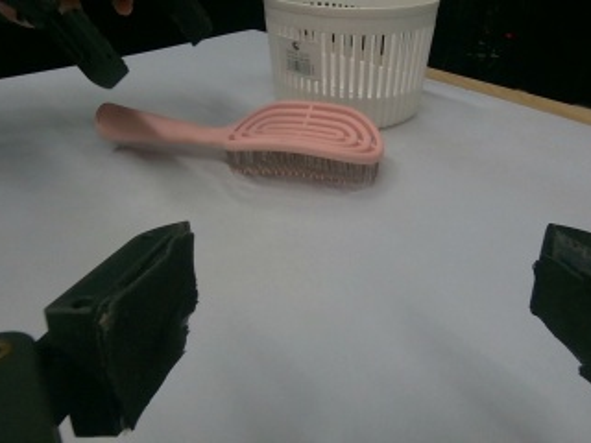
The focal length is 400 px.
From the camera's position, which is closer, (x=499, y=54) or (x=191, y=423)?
(x=191, y=423)

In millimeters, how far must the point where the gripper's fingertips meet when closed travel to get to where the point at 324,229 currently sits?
141

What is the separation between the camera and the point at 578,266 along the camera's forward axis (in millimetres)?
75

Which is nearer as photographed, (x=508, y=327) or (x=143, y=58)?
(x=508, y=327)

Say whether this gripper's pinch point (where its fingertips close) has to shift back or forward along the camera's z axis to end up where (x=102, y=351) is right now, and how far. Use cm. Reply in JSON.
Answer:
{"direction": "back", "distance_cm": 5.0}

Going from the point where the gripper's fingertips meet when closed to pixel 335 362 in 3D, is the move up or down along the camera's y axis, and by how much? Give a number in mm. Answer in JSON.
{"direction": "down", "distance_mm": 55}

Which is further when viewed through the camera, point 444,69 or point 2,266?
point 444,69

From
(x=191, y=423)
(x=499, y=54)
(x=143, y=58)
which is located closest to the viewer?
(x=191, y=423)

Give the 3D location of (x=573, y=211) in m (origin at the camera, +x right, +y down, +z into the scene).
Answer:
(0.187, -0.007, 0.256)

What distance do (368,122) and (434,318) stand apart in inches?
6.25

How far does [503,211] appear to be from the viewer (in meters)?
0.259

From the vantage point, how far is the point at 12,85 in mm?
481

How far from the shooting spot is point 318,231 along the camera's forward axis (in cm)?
25.2

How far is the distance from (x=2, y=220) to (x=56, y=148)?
0.328 ft

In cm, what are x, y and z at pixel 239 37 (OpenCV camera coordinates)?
(-8.6, -28.5, 62.7)

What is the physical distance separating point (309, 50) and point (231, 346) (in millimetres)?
243

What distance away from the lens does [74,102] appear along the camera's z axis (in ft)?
1.428

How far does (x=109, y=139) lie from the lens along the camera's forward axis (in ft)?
1.076

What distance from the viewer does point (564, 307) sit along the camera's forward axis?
8.0 centimetres

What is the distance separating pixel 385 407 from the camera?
0.530ft

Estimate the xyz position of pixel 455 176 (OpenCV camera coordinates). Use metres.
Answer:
(0.121, -0.034, 0.295)

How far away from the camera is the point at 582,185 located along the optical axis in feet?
0.917

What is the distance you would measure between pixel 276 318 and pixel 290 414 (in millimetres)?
49

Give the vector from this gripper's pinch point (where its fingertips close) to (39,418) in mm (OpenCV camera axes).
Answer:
(-46, 14, -63)

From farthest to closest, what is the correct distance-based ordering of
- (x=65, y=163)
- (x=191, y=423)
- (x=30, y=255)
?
(x=65, y=163), (x=30, y=255), (x=191, y=423)

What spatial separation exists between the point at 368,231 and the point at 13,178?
271 millimetres
